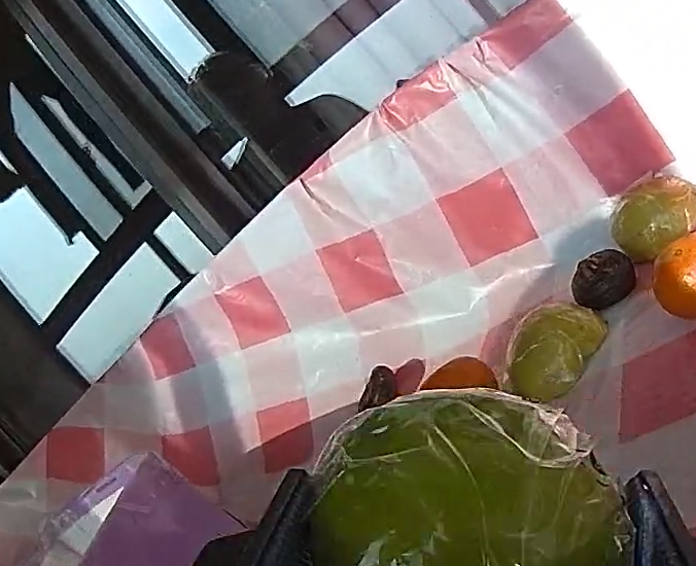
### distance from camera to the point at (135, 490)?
Estimated at 296 millimeters.

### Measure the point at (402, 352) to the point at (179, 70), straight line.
I get 383 millimeters.

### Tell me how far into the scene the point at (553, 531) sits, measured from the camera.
The camera is 89 millimeters from the point at (553, 531).

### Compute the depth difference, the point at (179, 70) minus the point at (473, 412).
The point at (179, 70) sits 524 millimeters further back.

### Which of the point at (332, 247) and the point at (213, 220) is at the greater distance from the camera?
The point at (213, 220), by depth.

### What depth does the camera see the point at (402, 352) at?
Approximately 490 millimeters.

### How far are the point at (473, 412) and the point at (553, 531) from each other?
About 26 millimeters.

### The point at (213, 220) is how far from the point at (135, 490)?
Straight line: 361 millimeters.

